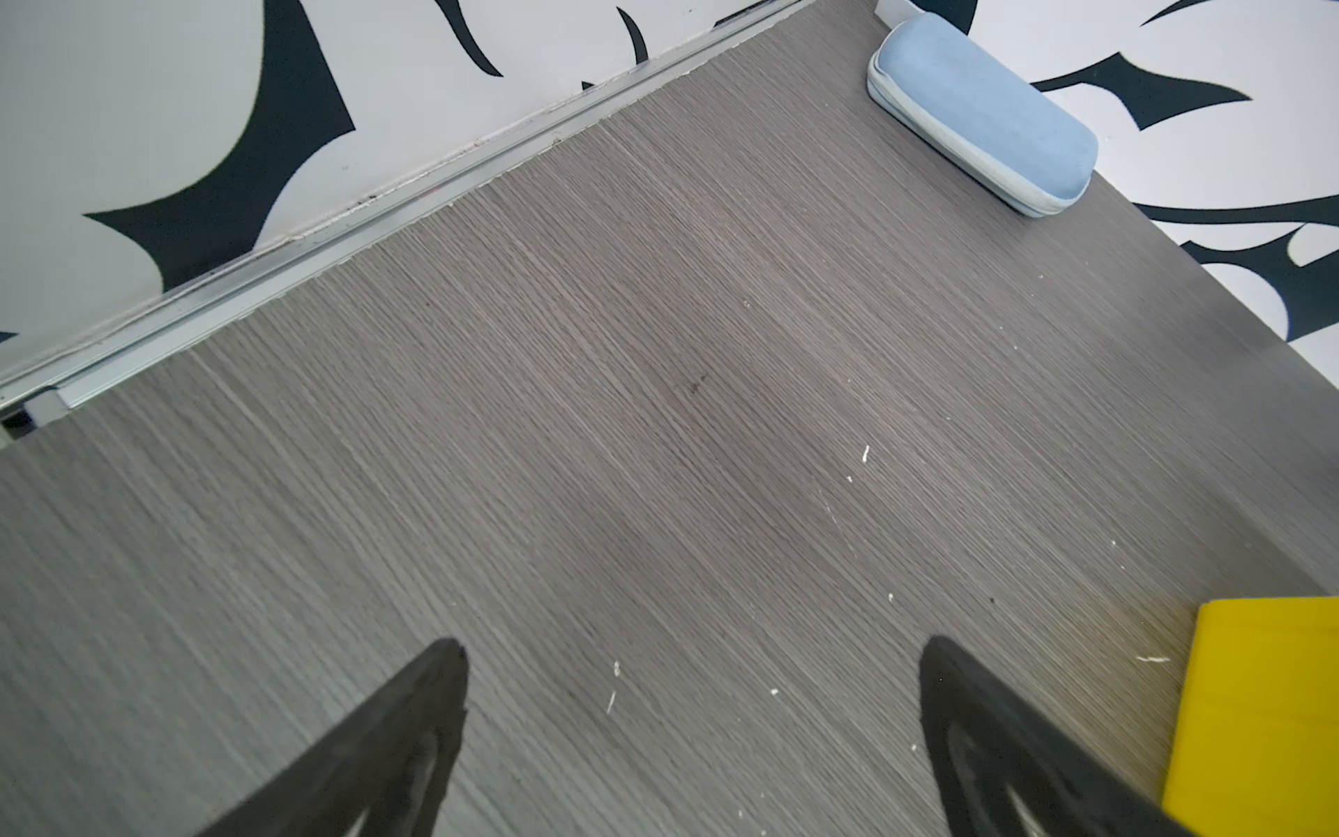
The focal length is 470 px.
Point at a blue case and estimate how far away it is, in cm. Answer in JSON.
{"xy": [985, 116], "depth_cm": 32.7}
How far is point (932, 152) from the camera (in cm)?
35.8
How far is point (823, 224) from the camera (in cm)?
30.4
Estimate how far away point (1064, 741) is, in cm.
6.6
